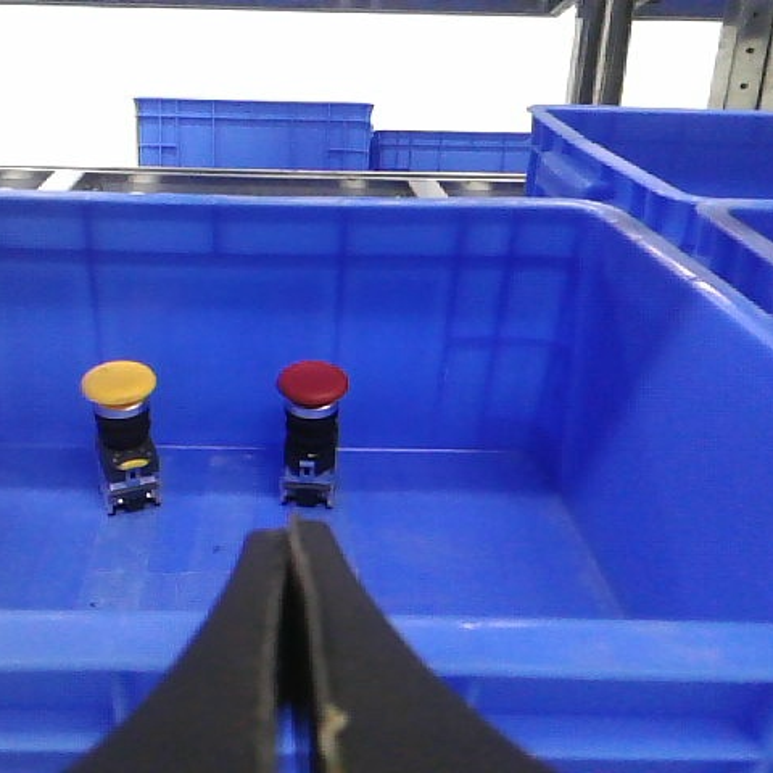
<question>Give the distance from the end effector fingertips to the red button at x=308, y=382. (Unit: centimetres)</question>
<answer>28.5</answer>
<question>how far is the hand from the yellow button at x=123, y=382 at the finger tips
(Unit: centimetres)</question>
<answer>29.3</answer>
